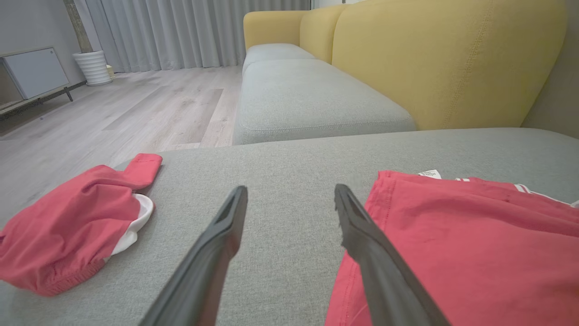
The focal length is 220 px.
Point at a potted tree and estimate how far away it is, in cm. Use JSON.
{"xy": [91, 61], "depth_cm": 249.7}
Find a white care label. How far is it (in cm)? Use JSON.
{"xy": [431, 173], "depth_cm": 31.8}
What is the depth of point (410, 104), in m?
0.745
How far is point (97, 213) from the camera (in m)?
0.233
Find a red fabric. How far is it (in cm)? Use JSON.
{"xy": [61, 236], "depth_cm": 20.3}
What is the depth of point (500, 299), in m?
0.171
